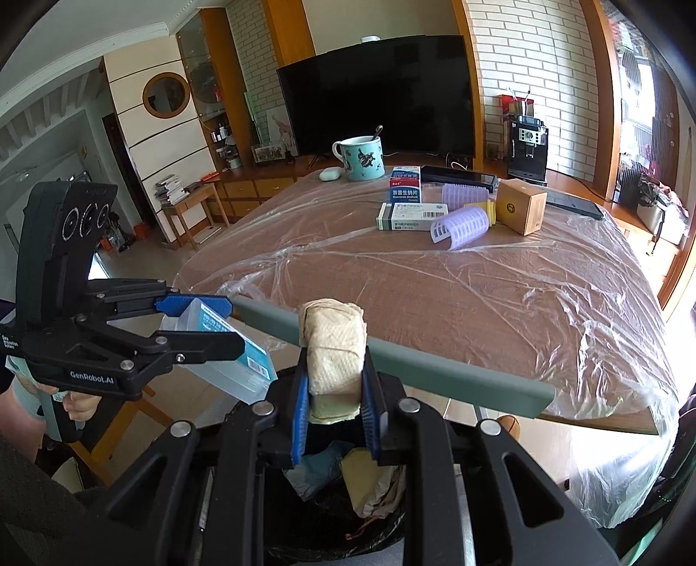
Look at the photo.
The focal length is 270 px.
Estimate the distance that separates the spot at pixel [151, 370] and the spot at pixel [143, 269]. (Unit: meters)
3.025 m.
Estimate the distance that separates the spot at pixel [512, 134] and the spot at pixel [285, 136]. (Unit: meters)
1.855 m.
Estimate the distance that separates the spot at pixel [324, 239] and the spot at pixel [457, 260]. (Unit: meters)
0.173 m.
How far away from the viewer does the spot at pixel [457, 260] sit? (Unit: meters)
0.272 m.
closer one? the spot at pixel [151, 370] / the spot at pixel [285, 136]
The spot at pixel [151, 370].
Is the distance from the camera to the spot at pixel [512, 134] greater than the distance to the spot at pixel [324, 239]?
Yes.
